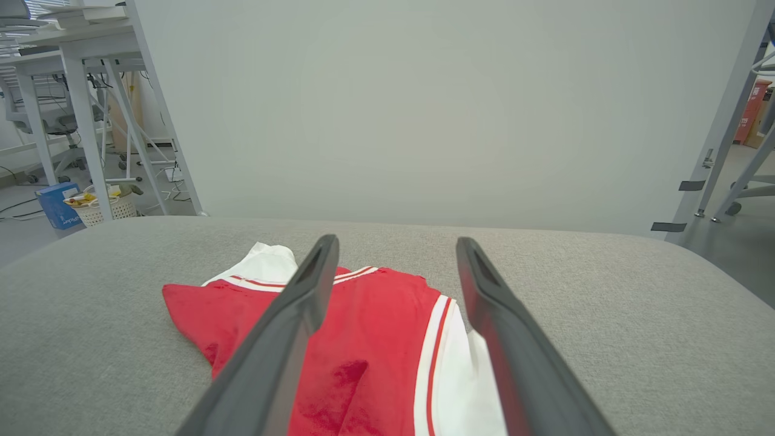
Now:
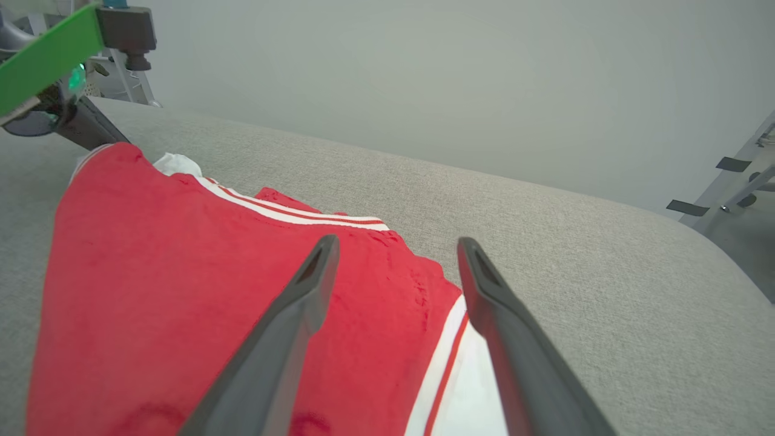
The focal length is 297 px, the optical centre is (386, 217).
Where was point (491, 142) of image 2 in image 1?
[492, 202]
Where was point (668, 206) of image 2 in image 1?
[652, 228]
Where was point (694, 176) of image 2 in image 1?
[664, 200]
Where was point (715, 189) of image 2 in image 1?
[686, 207]
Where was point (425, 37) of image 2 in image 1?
[425, 135]
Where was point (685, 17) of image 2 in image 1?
[613, 91]
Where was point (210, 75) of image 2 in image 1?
[253, 185]
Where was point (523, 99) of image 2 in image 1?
[509, 166]
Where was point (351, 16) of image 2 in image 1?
[367, 129]
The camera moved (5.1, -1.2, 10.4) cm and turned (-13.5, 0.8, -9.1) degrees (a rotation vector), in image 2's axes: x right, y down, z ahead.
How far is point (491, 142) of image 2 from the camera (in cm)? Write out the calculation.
In image 1: (492, 202)
Lens distortion: small
Corrected for the turn = (492, 202) rotated by (13.5, -0.8, 9.1) degrees = (498, 148)
Disparity in x = 498 − 491 = 7 px, too small to triangulate
Estimated depth ≈ 54.2 cm
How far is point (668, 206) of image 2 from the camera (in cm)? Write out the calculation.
In image 1: (652, 228)
Lens distortion: too large to triangulate
Estimated depth ≈ 52.0 cm
